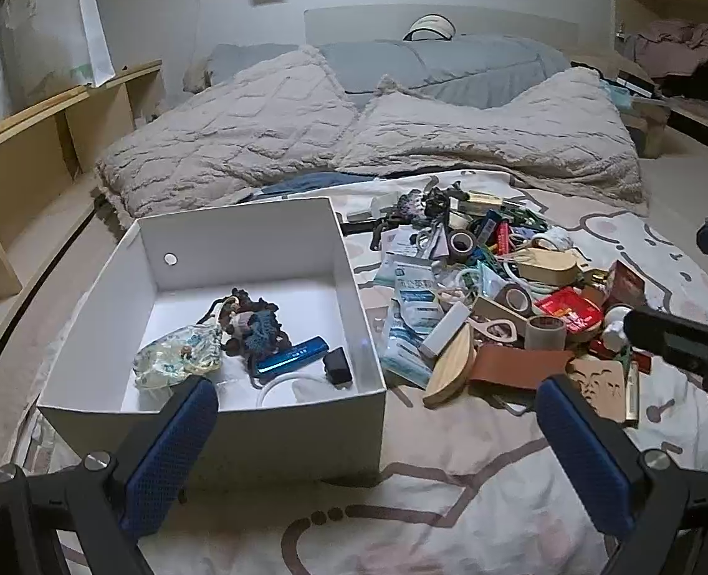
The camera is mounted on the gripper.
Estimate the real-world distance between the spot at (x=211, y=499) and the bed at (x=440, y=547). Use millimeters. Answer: Around 178 mm
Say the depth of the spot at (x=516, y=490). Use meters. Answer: Around 0.243 m
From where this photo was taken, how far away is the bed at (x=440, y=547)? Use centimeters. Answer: Around 22.0 cm
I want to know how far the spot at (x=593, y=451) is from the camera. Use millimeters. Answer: Around 71 mm
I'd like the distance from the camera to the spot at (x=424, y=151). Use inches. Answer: Around 27.9 in
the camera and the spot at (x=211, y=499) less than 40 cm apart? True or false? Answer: True
